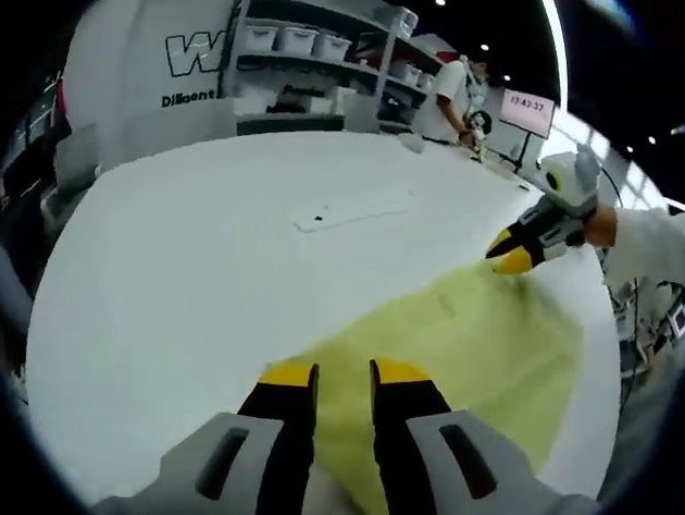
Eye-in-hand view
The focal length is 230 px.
Query: whether the white table @ (212, 247) is farther from the viewer than the yellow garment @ (473, 346)
(yes/no)
Result: yes
Query: please estimate depth for point (222, 113)
I need it in mm. Roughly is fine.
Result: 647
Query: Compared with point (266, 281), is point (228, 194) closer to the camera? (yes/no)
Result: no
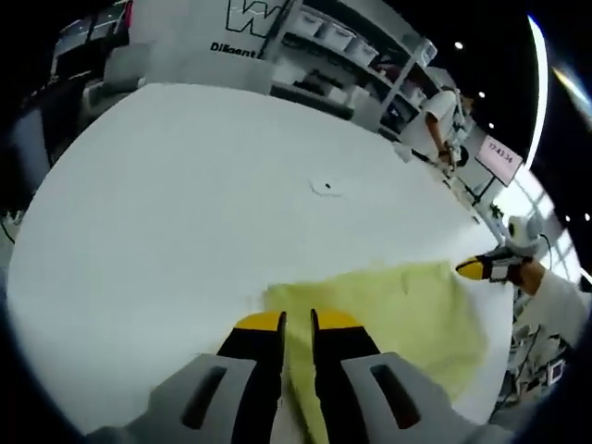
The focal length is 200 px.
Query: whether point (238, 361) is farther from the viewer than the white counter @ (185, 213)
(yes/no)
Result: no
Query: please estimate depth for point (226, 299)
I need it in mm. Roughly is fine.
Result: 139
Query: Compared with point (253, 298), is the pale yellow garment @ (388, 319) closer to the camera? (yes/no)
Result: no
